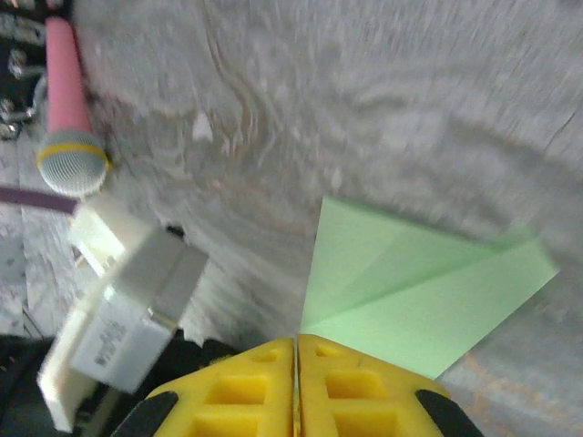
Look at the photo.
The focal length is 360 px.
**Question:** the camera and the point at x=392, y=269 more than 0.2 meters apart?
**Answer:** no

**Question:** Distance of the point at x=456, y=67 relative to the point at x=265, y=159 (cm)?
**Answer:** 9.6 centimeters

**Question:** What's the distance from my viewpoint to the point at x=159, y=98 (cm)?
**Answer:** 24.8 centimeters

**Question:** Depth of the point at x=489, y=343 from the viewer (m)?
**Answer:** 0.117 meters

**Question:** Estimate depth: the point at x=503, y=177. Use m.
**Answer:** 0.110 meters

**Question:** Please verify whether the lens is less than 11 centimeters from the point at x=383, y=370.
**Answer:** yes

